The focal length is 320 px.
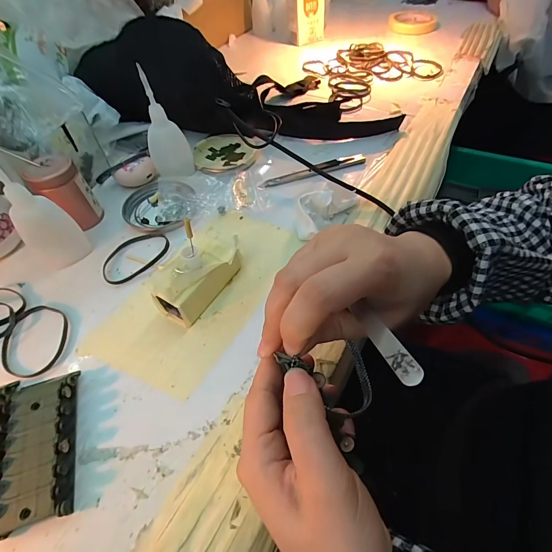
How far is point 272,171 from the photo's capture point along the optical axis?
40.3cm

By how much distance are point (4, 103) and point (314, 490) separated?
44.9cm

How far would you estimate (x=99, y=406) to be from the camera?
238 millimetres

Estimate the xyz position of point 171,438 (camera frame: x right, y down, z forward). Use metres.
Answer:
(-0.071, 0.113, 0.219)

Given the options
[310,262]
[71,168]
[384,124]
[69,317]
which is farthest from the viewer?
[384,124]

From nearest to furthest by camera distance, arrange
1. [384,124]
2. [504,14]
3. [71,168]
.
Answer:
[71,168] → [384,124] → [504,14]

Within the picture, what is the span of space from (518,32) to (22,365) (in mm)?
993

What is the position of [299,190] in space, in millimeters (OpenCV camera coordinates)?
(30, -99, 381)

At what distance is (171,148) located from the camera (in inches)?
15.12

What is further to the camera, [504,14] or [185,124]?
[504,14]

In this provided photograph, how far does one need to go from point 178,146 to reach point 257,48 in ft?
1.477

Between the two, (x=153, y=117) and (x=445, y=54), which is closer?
(x=153, y=117)

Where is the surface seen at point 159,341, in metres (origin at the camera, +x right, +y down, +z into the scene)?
(-0.095, 0.055, 0.267)

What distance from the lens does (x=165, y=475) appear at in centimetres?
20.5

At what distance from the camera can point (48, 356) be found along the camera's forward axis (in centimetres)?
26.8

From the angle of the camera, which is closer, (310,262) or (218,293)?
(310,262)

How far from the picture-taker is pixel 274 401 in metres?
0.182

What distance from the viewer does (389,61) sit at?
0.577m

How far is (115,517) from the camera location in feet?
0.635

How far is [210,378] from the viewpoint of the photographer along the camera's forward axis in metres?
0.244

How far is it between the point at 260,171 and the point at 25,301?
0.914 feet

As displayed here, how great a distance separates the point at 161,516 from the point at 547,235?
34.8cm

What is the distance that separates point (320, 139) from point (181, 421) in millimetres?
380
